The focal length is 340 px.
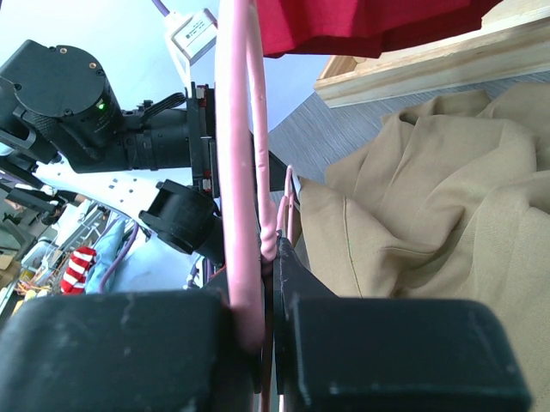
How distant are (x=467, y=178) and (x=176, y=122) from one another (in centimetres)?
24.7

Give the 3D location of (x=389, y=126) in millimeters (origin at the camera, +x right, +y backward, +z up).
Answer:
(121, -359, 85)

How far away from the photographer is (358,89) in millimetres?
500

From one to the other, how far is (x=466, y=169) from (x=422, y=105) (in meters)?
0.132

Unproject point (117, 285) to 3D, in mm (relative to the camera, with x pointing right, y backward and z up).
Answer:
(-372, -782, -187)

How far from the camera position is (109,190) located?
0.448 metres

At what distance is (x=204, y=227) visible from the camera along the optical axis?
17.71 inches

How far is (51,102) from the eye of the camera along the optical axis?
8.73 inches

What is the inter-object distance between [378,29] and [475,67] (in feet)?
0.828

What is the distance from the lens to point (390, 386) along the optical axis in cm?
2.9

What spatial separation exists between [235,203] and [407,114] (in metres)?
0.341

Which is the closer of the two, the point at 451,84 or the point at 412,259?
the point at 412,259

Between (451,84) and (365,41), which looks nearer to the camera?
(365,41)

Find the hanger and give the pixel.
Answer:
(236, 172)

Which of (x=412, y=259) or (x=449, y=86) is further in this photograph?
(x=449, y=86)

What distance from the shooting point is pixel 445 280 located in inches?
9.36

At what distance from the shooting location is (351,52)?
0.917ft

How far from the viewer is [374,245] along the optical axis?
23.9cm
